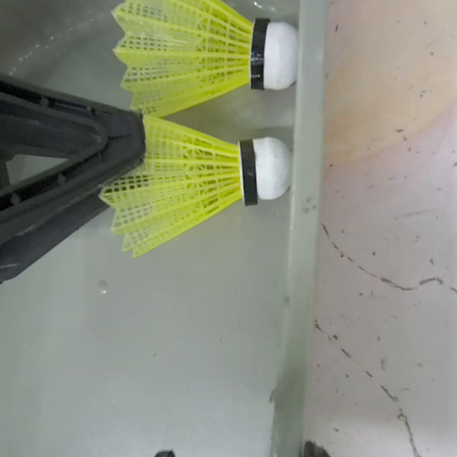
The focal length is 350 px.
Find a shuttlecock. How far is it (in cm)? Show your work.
Position in the image: (196, 173)
Edge pixels: (104, 201), (253, 139)
Apparent size = √((253 - 104)² + (201 - 139)²) = 161 px
Actual size ≈ 6.7 cm
Depth = focal length · actual size / apparent size = 350 · 6.7 / 161 = 14.6 cm
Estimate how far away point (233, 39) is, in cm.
15.2
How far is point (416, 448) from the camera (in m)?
0.138
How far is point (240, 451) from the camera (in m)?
0.161
